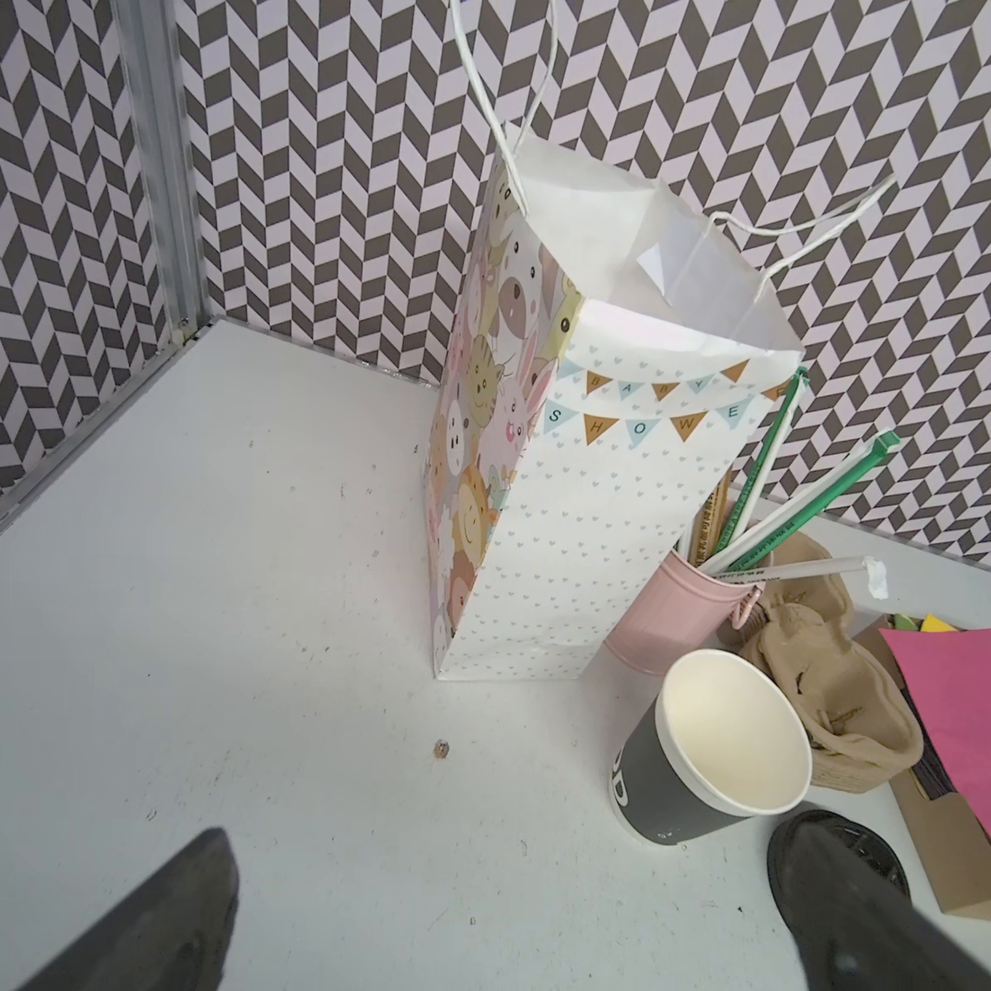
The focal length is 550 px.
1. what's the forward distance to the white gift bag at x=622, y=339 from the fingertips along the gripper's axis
The gripper's remaining advance to be level with the white gift bag at x=622, y=339 is 6.6 in.
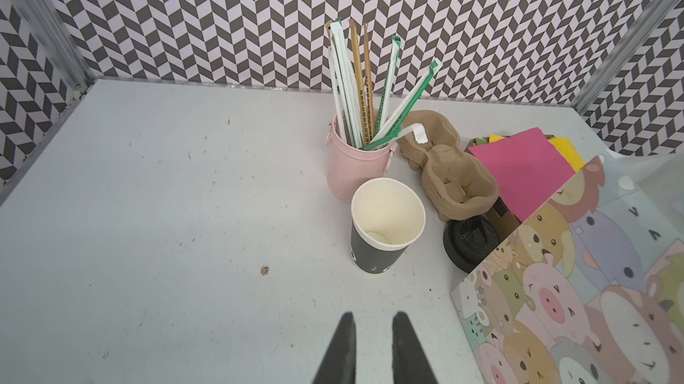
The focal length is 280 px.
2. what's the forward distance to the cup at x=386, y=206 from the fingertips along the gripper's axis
The gripper's remaining advance to be level with the cup at x=386, y=206 is 9.8 in.
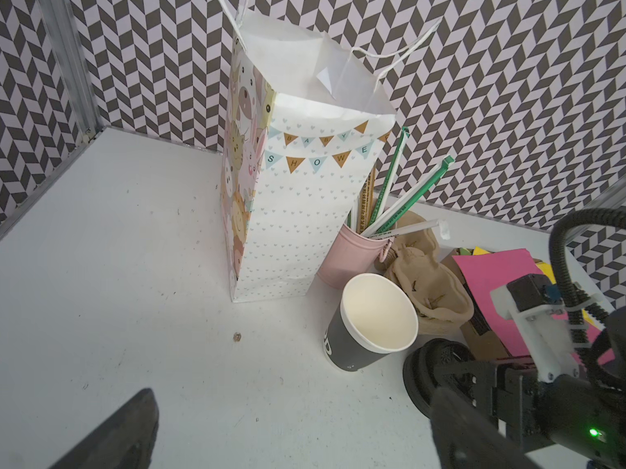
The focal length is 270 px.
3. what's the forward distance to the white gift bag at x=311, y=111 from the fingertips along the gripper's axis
The gripper's remaining advance to be level with the white gift bag at x=311, y=111 is 6.6 in.
